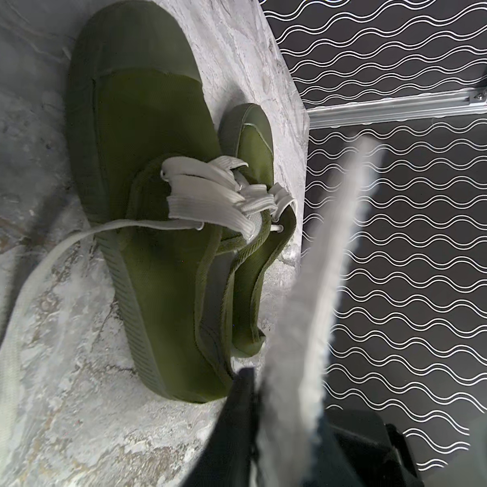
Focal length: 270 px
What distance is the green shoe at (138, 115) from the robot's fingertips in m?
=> 0.153 meters
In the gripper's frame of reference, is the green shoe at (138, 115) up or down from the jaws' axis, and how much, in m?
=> up: 0.072 meters
